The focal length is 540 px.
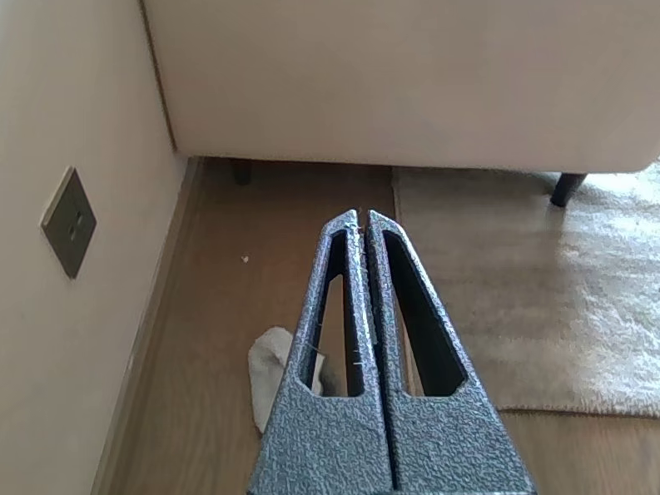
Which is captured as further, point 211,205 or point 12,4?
point 211,205

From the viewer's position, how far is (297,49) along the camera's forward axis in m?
0.79

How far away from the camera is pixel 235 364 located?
0.85 meters

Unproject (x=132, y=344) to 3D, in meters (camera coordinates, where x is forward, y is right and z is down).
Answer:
(0.765, -0.282, 0.139)

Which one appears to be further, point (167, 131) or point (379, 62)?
point (167, 131)

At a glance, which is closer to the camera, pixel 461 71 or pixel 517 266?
pixel 461 71

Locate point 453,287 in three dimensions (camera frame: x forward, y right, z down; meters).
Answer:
(0.962, 0.215, 0.072)

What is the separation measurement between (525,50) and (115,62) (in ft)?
1.84

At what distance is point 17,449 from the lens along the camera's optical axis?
464 mm

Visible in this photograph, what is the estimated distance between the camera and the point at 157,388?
812 millimetres

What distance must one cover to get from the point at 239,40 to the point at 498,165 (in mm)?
483

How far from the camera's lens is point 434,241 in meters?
1.03

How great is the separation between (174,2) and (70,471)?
23.79 inches

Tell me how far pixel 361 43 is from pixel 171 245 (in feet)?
1.48

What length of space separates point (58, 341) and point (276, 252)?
1.669 feet

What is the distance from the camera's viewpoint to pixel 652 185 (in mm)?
1168

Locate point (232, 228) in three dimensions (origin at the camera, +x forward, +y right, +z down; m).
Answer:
(1.036, -0.187, -0.035)

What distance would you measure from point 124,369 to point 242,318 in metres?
0.23

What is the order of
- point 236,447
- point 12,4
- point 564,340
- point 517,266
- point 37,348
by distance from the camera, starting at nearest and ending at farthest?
point 12,4 → point 37,348 → point 236,447 → point 564,340 → point 517,266

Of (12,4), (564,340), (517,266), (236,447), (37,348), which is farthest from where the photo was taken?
(517,266)

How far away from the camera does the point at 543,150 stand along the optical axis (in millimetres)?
932

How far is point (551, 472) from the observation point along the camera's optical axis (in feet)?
2.53

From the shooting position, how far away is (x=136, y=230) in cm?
76.2
